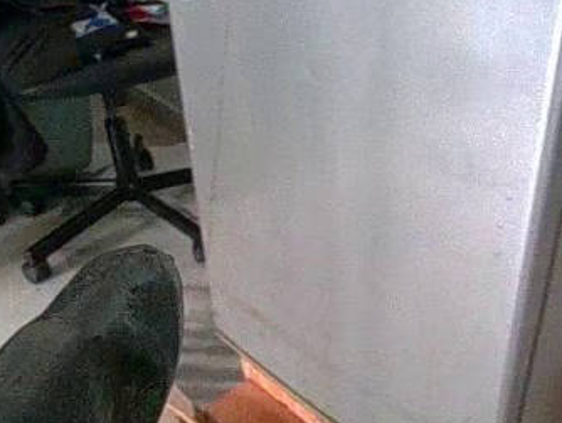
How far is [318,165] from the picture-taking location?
610 millimetres

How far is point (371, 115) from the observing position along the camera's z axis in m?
0.537

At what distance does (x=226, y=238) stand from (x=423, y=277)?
11.76 inches

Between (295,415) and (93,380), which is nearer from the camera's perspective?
(93,380)

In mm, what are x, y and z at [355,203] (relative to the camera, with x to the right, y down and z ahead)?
(65, -7, 590)

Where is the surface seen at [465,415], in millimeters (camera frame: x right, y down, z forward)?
(164, 181, 585)

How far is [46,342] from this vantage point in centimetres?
7.5

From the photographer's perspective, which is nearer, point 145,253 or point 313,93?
point 145,253

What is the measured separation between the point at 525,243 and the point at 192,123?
41.4cm

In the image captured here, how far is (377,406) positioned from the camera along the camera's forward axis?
27.08 inches

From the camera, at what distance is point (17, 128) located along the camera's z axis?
3.911ft

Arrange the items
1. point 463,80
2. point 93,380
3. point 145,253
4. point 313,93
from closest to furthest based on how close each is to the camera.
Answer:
point 93,380
point 145,253
point 463,80
point 313,93

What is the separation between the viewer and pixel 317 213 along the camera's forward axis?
63.8cm

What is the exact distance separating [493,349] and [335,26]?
0.923 ft

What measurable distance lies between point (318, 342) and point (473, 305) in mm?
235

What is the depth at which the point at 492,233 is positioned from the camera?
19.18 inches

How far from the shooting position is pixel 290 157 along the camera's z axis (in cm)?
64.0

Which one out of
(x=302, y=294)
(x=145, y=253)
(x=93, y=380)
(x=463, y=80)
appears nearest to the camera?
(x=93, y=380)

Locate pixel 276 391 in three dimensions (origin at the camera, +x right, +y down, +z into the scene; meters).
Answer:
(-0.006, 0.264, 0.987)

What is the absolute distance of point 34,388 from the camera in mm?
68

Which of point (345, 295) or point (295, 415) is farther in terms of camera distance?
point (295, 415)

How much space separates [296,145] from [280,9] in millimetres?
118

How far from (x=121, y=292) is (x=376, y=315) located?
55.9 centimetres
